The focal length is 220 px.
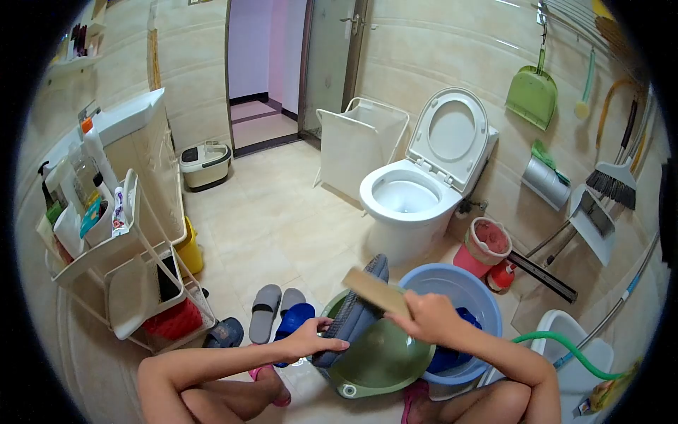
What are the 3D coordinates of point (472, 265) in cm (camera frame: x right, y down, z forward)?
(72.1, 29.4, 105.9)

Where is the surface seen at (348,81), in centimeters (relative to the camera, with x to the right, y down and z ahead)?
(2.3, -85.9, 123.2)

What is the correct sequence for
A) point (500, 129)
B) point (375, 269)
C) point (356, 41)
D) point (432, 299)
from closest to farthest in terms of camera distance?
1. point (432, 299)
2. point (375, 269)
3. point (500, 129)
4. point (356, 41)

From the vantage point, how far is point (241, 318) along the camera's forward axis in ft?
2.378

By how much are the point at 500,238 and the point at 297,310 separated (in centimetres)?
109.6

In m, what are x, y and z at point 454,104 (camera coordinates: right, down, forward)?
(0.485, -0.483, 0.789)

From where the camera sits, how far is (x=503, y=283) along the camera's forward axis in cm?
92.3

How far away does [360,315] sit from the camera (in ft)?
1.144

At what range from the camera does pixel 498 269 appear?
3.162ft

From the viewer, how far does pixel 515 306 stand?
894mm

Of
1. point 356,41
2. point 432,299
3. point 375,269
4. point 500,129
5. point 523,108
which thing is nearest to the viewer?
point 432,299

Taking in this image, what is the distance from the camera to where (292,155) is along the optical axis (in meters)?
1.616

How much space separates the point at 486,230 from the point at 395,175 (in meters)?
0.631

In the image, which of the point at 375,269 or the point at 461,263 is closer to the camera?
the point at 375,269

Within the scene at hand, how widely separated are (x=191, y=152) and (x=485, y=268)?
1.907 metres

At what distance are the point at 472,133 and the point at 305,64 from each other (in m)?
1.418

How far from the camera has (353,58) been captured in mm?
1128

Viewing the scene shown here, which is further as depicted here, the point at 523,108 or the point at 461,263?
the point at 461,263

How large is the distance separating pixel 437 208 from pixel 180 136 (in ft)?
5.157

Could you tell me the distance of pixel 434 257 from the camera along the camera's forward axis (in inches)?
45.20

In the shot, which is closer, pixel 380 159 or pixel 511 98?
pixel 511 98

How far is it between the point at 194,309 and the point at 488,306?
45.73 inches

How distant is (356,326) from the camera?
339 millimetres
